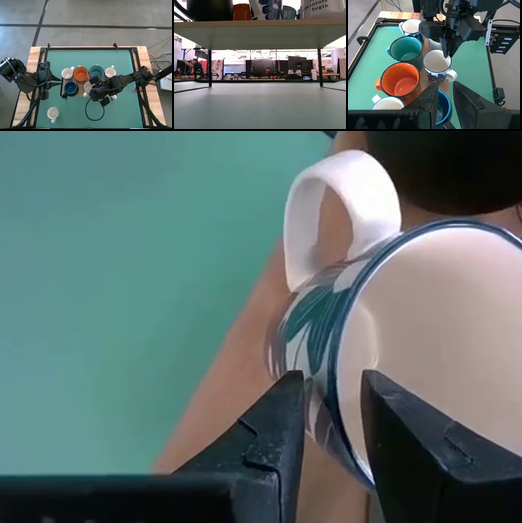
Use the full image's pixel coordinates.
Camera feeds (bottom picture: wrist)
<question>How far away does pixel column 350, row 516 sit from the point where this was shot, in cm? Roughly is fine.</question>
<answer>About 22 cm.</answer>
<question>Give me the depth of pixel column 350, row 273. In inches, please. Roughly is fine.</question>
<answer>Estimated at 4 in.</answer>
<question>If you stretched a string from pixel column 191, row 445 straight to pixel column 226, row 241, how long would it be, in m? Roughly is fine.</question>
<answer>Best guess: 0.19 m.</answer>
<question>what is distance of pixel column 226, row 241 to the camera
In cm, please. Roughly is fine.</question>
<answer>Around 34 cm.</answer>
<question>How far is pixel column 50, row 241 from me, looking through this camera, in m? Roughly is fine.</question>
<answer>0.31 m, roughly.</answer>
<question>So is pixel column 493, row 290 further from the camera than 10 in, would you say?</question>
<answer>no</answer>
